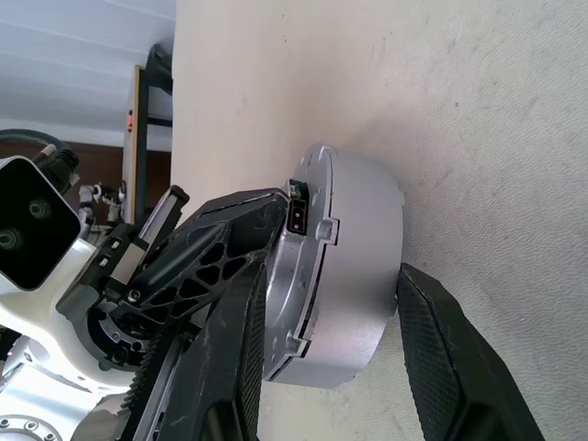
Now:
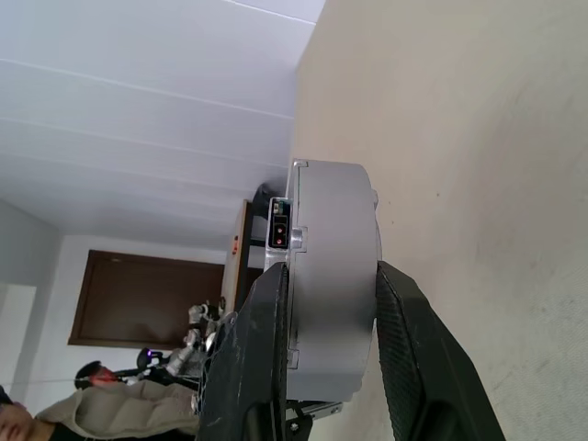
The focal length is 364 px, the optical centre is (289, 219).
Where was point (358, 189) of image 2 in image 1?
moved
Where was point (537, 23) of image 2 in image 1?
out of view
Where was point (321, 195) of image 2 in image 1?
moved
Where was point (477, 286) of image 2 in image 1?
[374, 92]
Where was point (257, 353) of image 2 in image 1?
on the gripper
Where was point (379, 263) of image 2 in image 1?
on the gripper
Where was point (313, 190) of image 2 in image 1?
moved
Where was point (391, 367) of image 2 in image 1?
on the gripper
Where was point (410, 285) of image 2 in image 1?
on the gripper
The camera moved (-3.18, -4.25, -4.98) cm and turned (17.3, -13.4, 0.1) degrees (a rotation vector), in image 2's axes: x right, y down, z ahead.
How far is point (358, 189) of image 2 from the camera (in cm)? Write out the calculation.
Same point in image 1: it moved, so can't triangulate
Depth by eye ≈ 10.7 cm
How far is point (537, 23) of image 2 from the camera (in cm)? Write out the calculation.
Same point in image 1: out of view, so can't triangulate
Depth by eye ≈ 17.5 cm
